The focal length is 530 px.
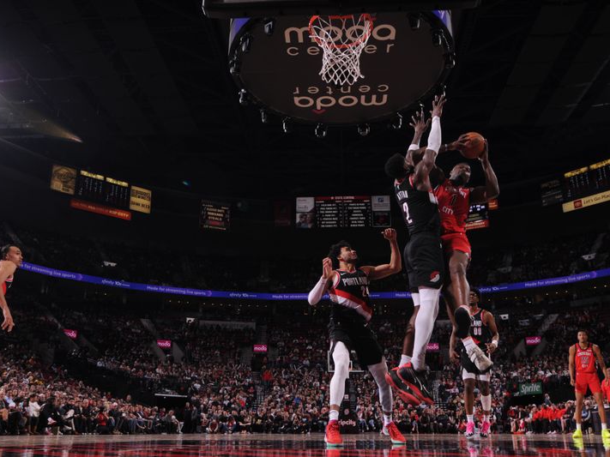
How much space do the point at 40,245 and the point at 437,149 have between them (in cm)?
2785

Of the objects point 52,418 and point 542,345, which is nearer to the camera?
point 52,418

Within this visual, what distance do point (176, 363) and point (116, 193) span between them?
9.56 meters

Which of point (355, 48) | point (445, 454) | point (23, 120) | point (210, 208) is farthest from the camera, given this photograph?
point (210, 208)

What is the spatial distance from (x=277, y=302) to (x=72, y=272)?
1272 cm

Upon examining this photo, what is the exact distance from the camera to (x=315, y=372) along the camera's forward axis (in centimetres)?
2683

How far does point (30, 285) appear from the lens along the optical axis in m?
28.1

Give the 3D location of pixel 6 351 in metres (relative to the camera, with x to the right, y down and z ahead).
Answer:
(-11.72, 4.82, 20.69)

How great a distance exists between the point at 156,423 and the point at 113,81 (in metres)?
12.6

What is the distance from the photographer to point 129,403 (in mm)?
18803

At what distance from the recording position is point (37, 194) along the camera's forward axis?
94.6 feet

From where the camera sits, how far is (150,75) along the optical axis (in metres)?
19.3

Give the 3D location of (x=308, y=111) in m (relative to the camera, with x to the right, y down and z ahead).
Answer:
(0.08, -2.74, 12.25)

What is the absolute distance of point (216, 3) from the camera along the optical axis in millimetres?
6014

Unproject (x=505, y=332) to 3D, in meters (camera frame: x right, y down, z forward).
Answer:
(11.61, 6.00, 30.31)

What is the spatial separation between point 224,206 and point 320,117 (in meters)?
18.5

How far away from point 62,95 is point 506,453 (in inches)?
873

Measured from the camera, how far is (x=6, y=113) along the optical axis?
24.2 meters

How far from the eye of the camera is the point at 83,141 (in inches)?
1056

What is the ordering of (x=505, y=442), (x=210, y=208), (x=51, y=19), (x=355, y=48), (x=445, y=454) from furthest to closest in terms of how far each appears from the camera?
1. (x=210, y=208)
2. (x=51, y=19)
3. (x=355, y=48)
4. (x=505, y=442)
5. (x=445, y=454)

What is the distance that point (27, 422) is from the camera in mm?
13456

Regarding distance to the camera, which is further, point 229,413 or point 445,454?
point 229,413

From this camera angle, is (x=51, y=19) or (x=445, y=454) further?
(x=51, y=19)
